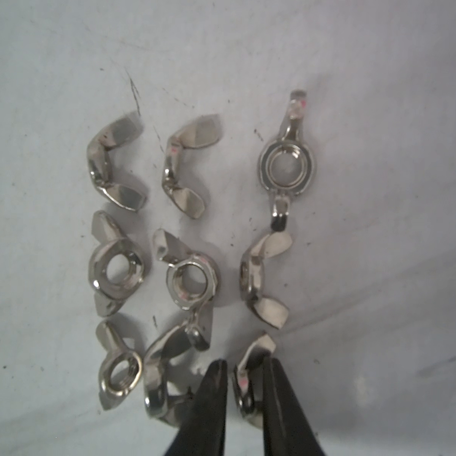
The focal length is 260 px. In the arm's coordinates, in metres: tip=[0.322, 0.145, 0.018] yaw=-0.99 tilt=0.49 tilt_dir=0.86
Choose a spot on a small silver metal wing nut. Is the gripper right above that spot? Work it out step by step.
Small silver metal wing nut: pixel (243, 388)
Where the gripper would land: (248, 373)
Offset right in the image ≈ -0.002 m
Offset up in the image ≈ -0.003 m
Image right, in the arm's axes = (cos(yaw), sin(yaw)) = (cos(-0.99), sin(-0.99)) = (0.549, -0.836)
Image up, in the arm's axes = (-sin(yaw), cos(yaw)) = (0.836, 0.549)
Move = offset right × image right + offset up × image up = -0.002 × (0.549, -0.836) + (-0.003) × (0.836, 0.549) = (-0.004, 0.000) m
Goal = tip + move = (0.322, 0.145) + (-0.004, 0.000) = (0.318, 0.145) m
Length of the move = √((-0.004)² + 0.000²) = 0.004 m
Lined up (within 0.02 m)? 0.004 < 0.02, so yes
